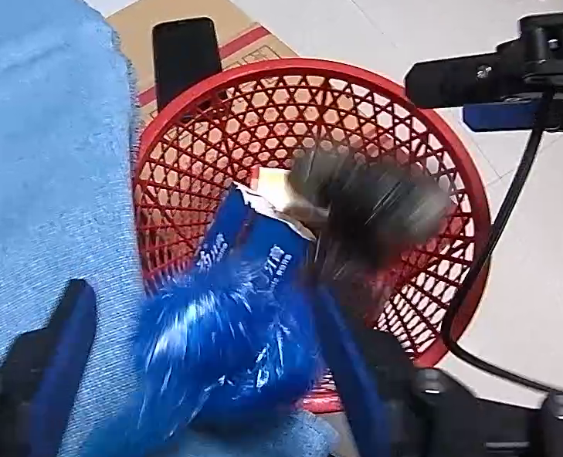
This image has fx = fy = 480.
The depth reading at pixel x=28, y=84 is 0.255 m.
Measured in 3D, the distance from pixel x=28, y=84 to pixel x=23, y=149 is 0.051 m.
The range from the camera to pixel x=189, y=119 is 0.321 m.
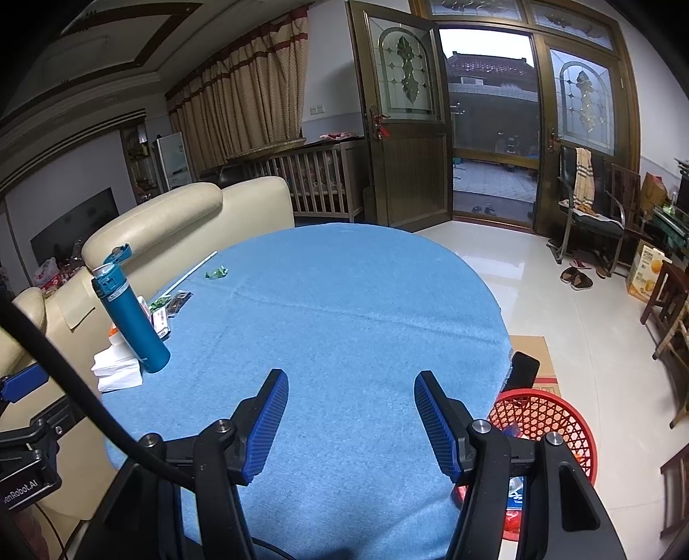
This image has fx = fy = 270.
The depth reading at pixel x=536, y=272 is 1.555 m.
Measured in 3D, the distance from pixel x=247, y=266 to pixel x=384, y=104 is 1.668 m.
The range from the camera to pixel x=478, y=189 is 2.471 m.
